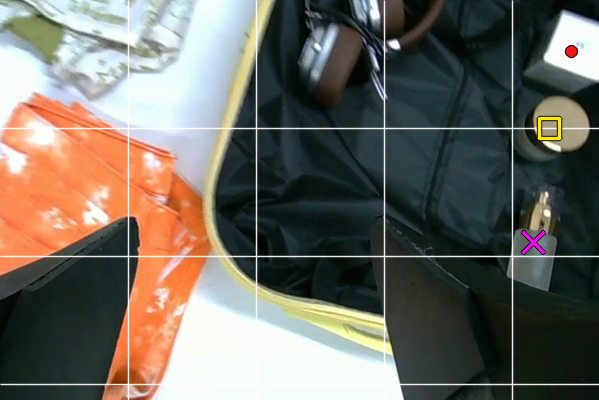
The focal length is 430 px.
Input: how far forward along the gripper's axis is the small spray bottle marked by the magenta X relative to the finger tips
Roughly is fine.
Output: 13 centimeters.
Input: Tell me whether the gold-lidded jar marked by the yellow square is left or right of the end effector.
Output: Right.
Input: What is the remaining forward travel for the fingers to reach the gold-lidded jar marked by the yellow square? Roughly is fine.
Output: 22 centimeters.
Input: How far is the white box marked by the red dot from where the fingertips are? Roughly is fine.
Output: 44 centimeters.
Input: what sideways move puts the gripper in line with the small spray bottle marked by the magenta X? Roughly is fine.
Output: Right 27 centimeters.
